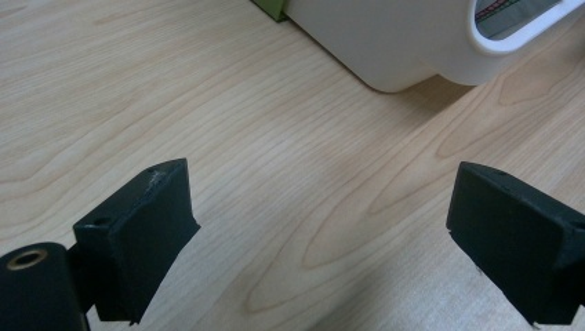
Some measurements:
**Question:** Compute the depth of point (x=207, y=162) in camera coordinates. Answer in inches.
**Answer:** 6.0 inches

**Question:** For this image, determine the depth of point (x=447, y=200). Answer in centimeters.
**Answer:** 14.0 centimeters

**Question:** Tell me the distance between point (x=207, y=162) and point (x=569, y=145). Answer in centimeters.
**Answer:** 18.9 centimeters

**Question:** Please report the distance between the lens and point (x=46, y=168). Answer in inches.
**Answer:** 5.9 inches

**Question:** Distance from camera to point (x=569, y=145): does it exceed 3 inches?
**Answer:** Yes

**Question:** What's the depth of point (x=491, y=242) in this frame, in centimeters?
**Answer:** 6.8 centimeters

